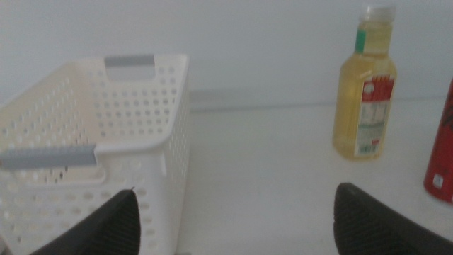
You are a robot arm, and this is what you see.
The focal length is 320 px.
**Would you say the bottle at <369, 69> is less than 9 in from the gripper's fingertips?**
No

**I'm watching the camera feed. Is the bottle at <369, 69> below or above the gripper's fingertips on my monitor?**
Above

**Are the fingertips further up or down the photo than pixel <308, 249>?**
Up

